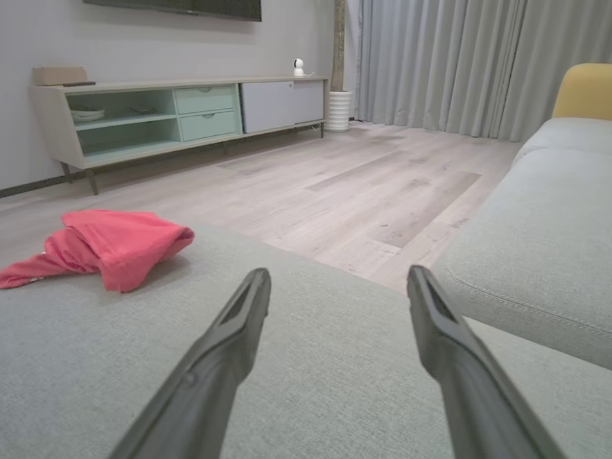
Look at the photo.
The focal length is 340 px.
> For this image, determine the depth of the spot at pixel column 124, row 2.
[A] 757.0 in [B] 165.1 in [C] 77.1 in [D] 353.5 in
[C]
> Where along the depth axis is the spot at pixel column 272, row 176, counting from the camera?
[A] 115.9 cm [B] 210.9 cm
[B]
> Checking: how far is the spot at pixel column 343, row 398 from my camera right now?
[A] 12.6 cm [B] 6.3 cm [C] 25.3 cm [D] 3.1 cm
[C]
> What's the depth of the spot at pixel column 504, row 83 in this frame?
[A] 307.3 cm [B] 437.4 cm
[A]
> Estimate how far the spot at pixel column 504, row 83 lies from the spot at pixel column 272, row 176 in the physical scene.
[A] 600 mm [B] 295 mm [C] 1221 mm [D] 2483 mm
[D]
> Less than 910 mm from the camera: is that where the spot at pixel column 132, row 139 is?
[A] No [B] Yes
[A]
